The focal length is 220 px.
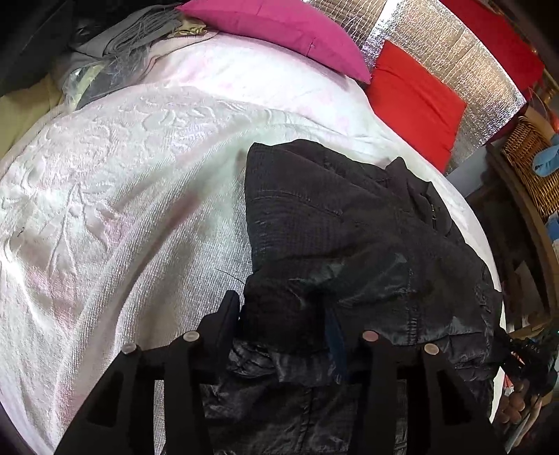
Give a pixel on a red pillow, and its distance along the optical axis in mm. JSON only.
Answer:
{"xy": [415, 98], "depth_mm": 481}

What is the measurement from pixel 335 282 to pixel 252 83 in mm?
356

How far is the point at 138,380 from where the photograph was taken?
0.050 meters

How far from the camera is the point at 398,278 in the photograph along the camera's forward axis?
137 millimetres

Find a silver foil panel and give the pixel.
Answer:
(455, 46)

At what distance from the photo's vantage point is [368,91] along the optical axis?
494mm

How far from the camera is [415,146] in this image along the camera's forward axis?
0.519 metres

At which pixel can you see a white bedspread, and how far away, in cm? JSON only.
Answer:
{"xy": [122, 181], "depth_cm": 14.9}

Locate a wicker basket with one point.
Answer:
(528, 164)

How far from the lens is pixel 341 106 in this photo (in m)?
0.335

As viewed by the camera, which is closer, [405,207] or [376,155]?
[405,207]

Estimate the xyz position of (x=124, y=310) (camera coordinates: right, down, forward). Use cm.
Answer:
(-9.5, 4.4, 10.3)

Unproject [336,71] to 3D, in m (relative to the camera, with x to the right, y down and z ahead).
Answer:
(0.122, -0.347, 0.330)

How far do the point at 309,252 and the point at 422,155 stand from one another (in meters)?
0.656

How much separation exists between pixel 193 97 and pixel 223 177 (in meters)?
0.206

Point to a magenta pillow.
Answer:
(280, 30)

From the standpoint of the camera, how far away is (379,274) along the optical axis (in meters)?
0.134

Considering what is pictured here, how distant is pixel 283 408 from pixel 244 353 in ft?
0.160

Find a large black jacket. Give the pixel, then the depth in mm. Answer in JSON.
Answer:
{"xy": [349, 224], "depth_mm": 156}

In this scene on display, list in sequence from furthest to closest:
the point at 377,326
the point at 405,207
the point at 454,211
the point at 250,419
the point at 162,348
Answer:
the point at 454,211, the point at 405,207, the point at 377,326, the point at 250,419, the point at 162,348

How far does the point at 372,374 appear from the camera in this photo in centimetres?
5.4

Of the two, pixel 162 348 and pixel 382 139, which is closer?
pixel 162 348

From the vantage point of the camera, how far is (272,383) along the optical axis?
0.110m
